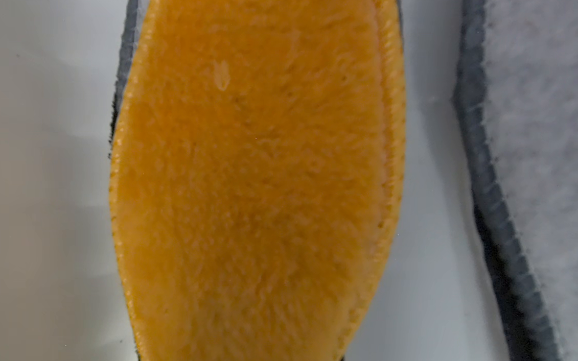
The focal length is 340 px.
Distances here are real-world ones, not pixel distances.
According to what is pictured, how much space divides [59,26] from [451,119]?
11.7 centimetres

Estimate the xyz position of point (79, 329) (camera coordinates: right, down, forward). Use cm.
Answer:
(-6.4, 4.2, 9.2)

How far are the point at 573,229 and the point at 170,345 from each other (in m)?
0.100

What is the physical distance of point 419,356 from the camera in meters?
0.102

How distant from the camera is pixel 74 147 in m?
0.103

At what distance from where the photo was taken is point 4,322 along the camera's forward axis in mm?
71

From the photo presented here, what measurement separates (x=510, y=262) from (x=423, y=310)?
25 millimetres

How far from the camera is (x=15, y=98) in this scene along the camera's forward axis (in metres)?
0.087

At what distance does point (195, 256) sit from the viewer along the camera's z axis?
0.274ft

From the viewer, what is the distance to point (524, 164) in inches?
3.59

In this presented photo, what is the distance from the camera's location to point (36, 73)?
0.094 metres

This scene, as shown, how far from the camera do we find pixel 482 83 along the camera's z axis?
0.091 metres

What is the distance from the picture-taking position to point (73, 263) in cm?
9.5

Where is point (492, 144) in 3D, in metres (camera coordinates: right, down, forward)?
(0.048, -0.007, 0.092)

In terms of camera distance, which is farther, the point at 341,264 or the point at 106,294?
the point at 106,294

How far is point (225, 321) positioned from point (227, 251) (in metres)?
0.016

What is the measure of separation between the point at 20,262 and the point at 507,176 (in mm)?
124

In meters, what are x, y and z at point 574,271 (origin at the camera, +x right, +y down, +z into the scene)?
(0.065, 0.020, 0.087)

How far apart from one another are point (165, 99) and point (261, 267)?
48 millimetres
